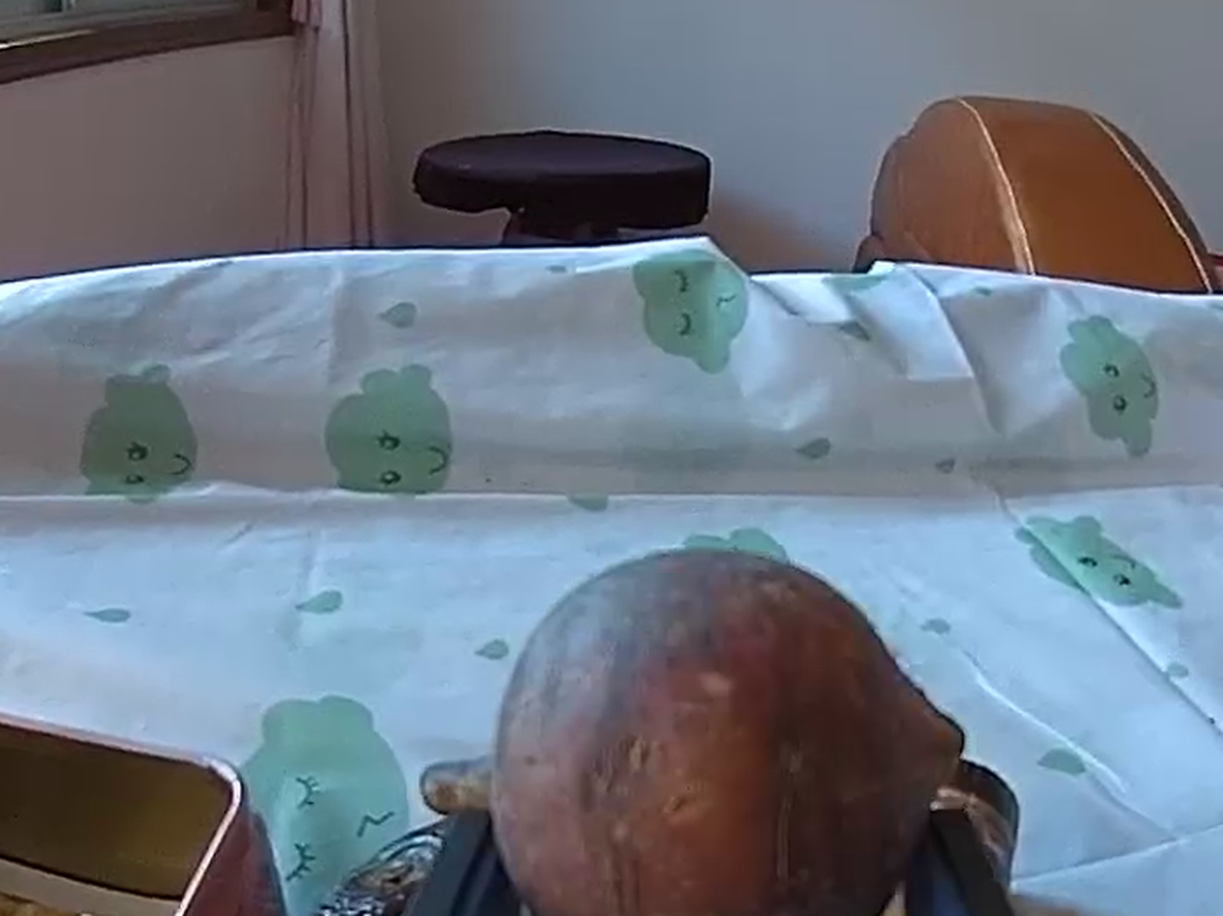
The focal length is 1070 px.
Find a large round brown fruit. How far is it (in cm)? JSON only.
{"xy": [717, 755], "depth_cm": 9.5}
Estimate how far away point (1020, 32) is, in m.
2.170
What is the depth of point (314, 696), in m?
0.254
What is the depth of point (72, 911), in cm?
18.3
